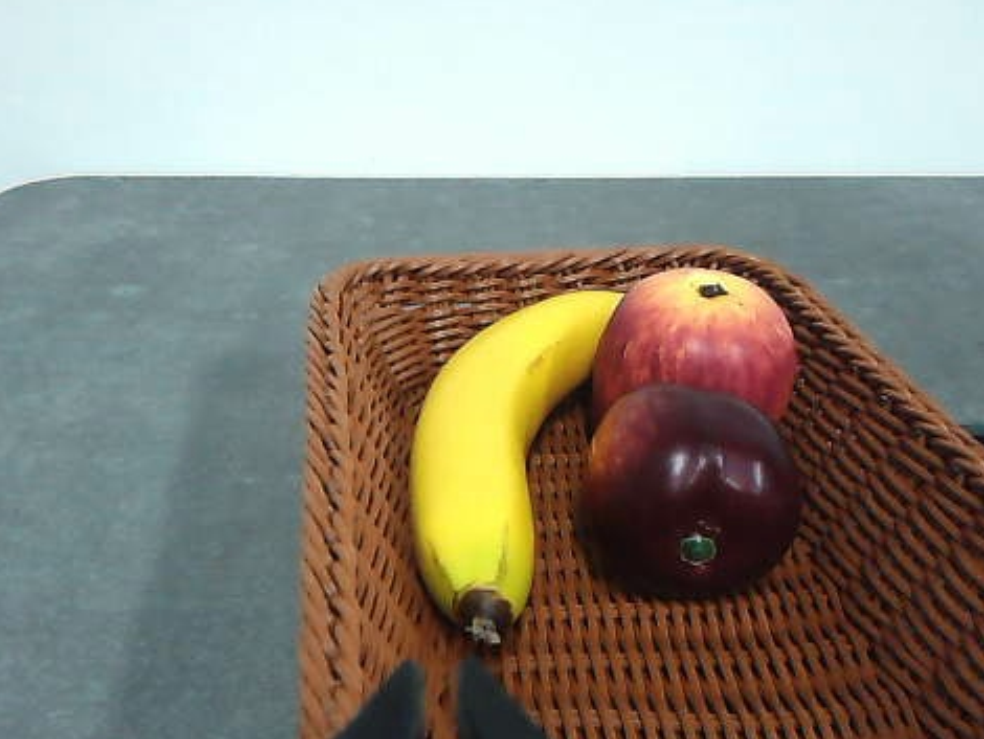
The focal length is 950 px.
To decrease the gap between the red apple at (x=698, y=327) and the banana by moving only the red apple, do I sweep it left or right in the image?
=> left
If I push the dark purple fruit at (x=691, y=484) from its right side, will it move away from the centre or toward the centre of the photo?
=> toward the centre
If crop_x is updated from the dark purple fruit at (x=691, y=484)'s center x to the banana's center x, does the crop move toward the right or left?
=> left
